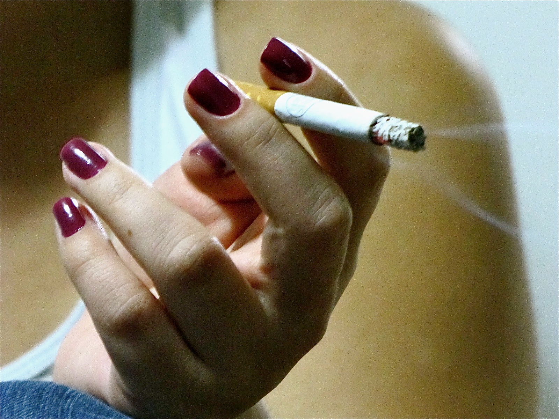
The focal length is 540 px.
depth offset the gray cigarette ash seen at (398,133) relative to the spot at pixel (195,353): -3.9 cm
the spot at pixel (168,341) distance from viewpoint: 18.8 cm
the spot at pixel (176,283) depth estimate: 18.0 cm
